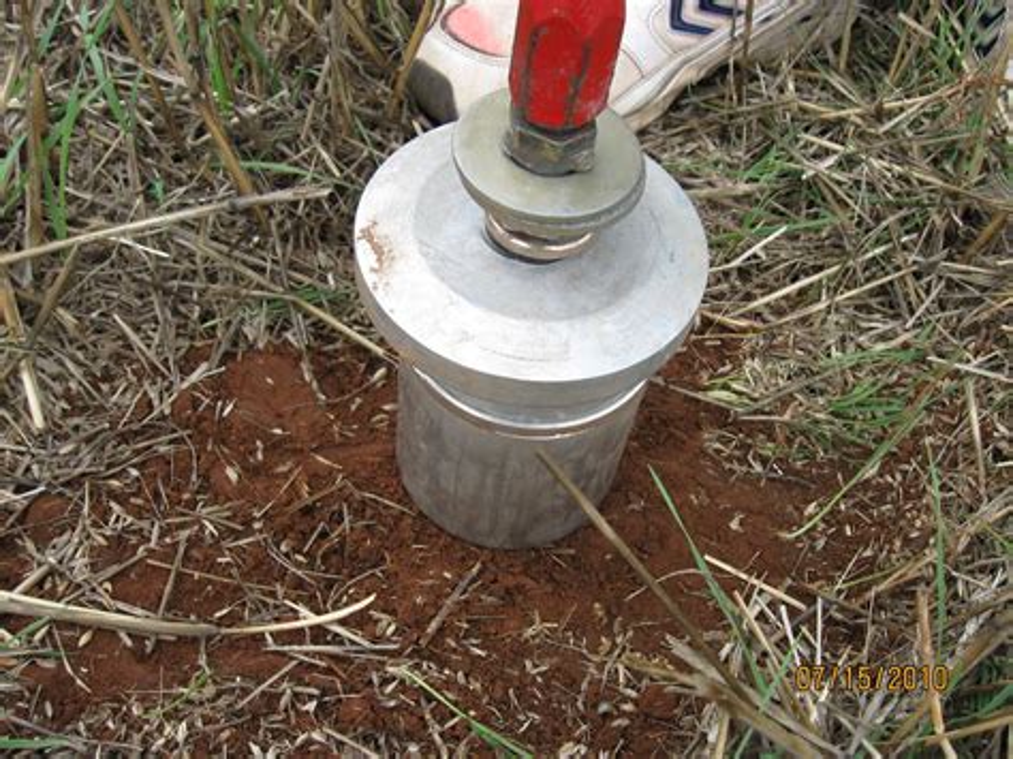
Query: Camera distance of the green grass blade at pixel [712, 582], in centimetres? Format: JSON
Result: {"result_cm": 61.8}
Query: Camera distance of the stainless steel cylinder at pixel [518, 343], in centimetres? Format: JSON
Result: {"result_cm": 62.2}
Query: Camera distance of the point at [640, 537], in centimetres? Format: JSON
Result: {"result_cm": 74.2}
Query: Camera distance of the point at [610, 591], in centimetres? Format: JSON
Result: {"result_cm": 72.8}
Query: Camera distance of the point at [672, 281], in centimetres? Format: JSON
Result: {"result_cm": 64.6}
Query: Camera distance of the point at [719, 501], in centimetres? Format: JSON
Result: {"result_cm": 75.7}
